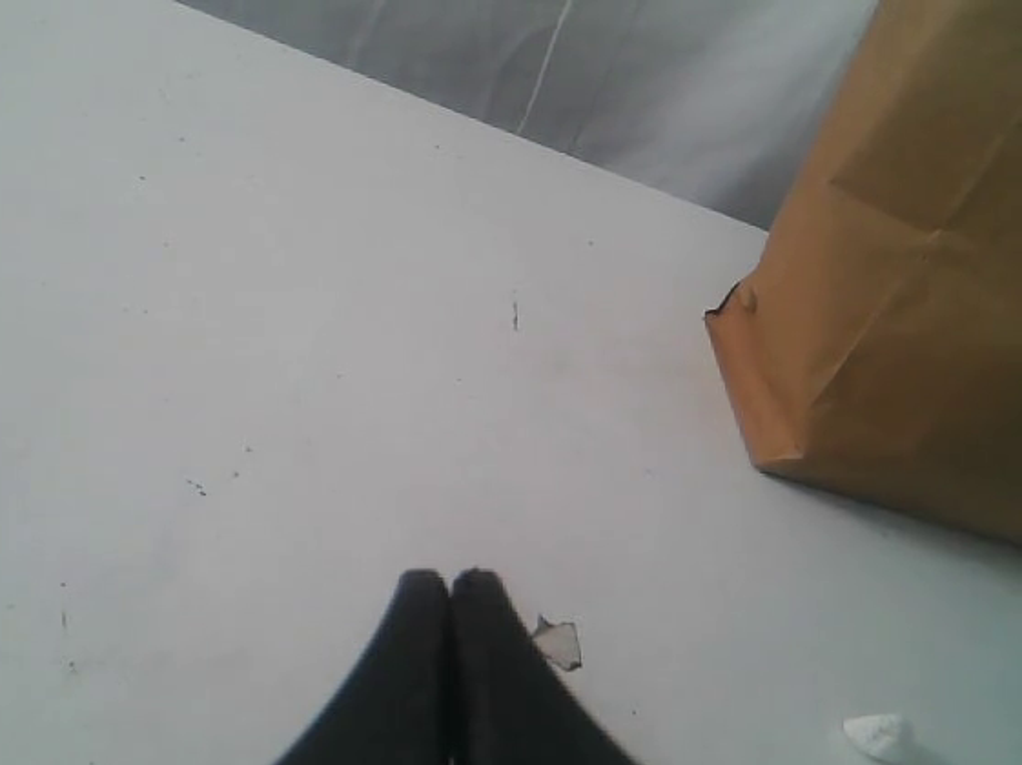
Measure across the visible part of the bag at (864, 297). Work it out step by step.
Physical size: about 21.5 cm
Endpoints: (864, 39), (864, 498)
Size in the image = 498 - 39 = 459 px
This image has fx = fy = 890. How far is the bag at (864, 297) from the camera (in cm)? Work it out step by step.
Depth = focal length * physical size / size in the image = 890 * 21.5 / 459 = 41.7 cm
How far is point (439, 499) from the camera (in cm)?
35.5
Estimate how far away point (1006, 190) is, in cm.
34.2
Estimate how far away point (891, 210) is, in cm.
38.2
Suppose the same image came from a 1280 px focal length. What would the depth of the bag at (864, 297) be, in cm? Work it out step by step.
Depth = focal length * physical size / size in the image = 1280 * 21.5 / 459 = 60.0 cm
